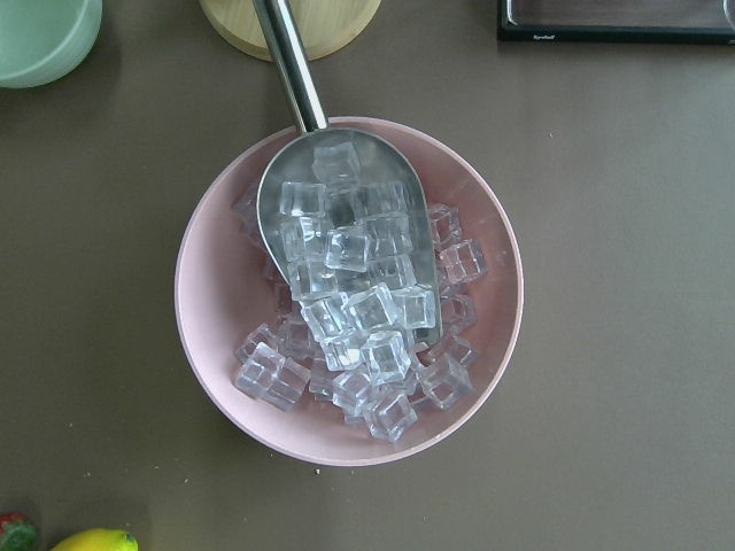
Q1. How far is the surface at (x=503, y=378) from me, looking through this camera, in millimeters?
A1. 388 mm

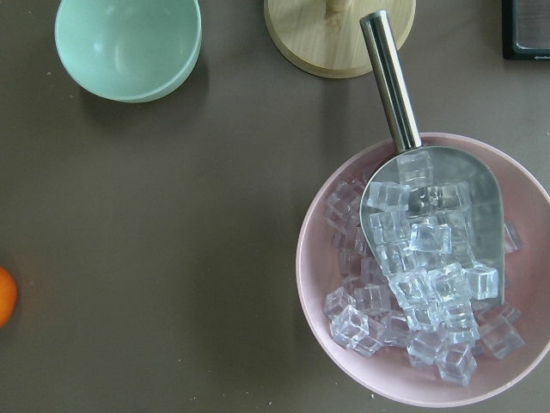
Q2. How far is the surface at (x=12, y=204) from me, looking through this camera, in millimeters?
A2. 411 mm

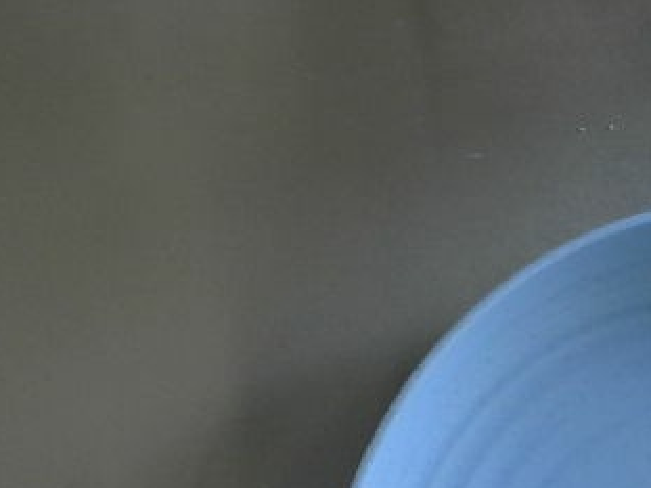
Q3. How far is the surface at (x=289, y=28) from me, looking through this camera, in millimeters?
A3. 270 mm

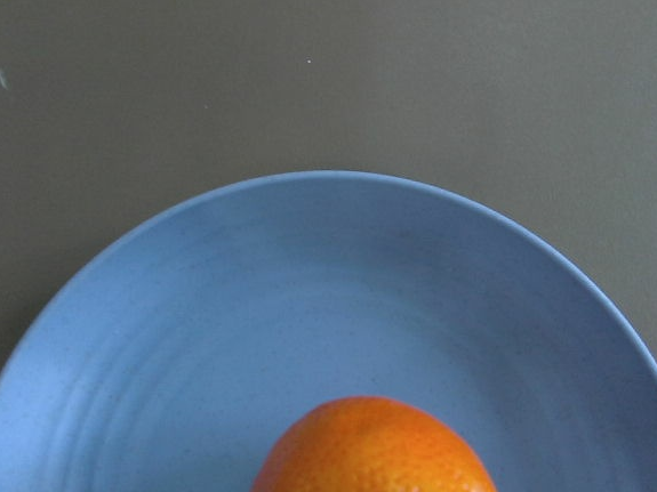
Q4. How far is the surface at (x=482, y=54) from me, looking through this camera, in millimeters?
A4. 217 mm

